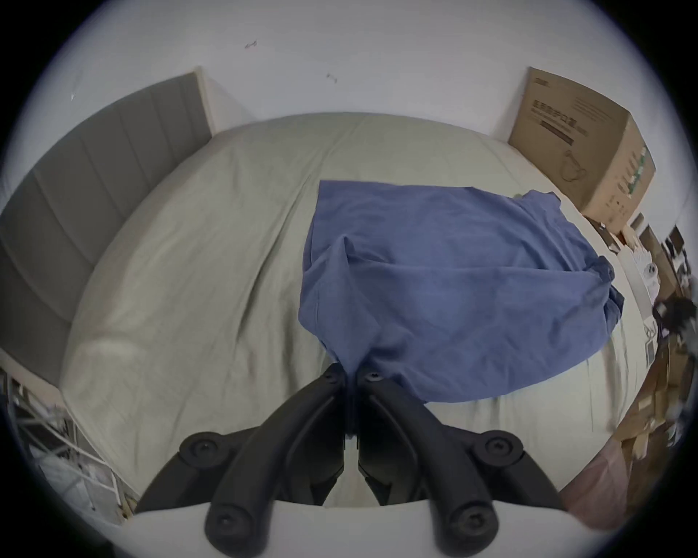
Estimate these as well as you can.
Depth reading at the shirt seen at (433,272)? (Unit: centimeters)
21.0 cm
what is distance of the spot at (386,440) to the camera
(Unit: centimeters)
6.1 cm
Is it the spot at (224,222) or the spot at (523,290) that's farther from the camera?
the spot at (224,222)
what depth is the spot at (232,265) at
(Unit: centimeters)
23.1 cm
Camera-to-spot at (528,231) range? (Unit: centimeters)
26.2 cm
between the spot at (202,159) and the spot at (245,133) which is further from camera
the spot at (245,133)
